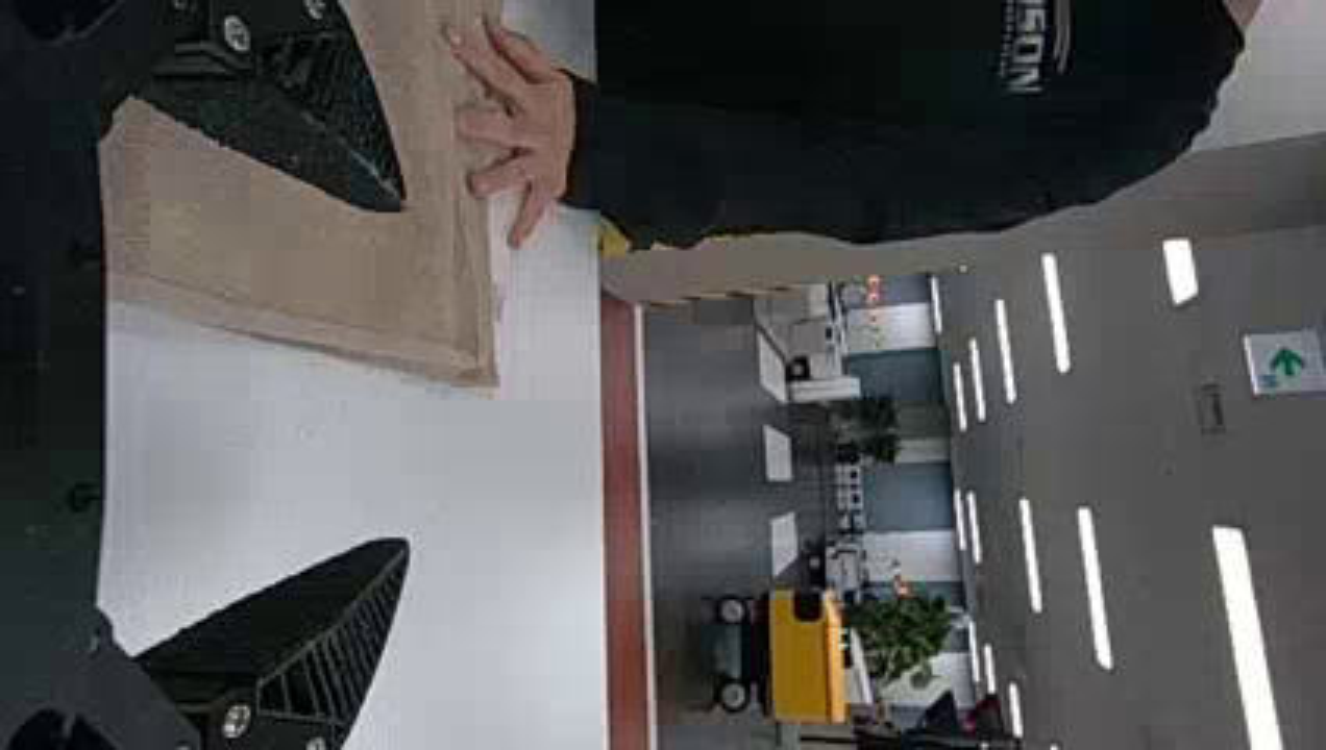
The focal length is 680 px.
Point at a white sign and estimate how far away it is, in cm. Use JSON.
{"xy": [1286, 367], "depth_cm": 249.1}
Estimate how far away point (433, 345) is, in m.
0.34
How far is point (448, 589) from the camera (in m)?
0.35
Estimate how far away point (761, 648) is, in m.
4.24
